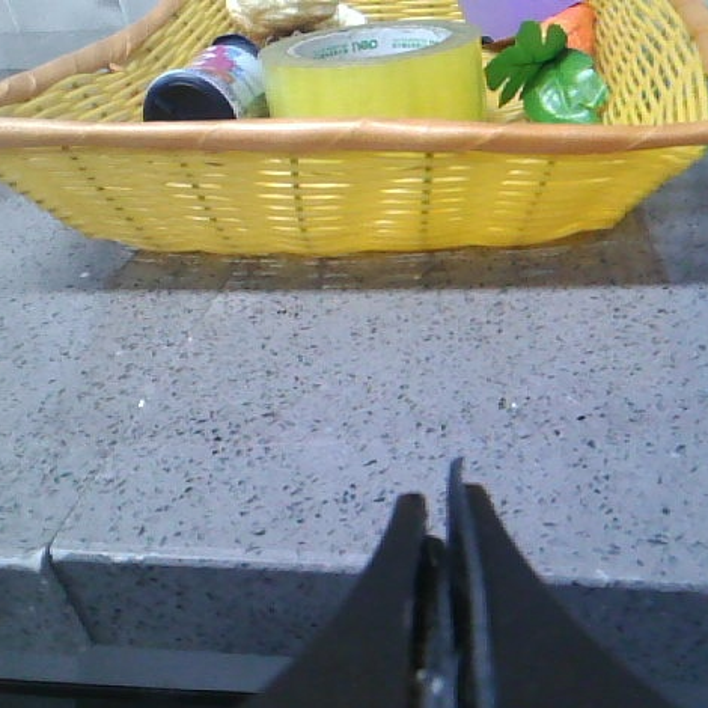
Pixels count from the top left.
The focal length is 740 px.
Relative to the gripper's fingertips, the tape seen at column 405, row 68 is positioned 15 mm left, 69 mm up and 255 mm forward.
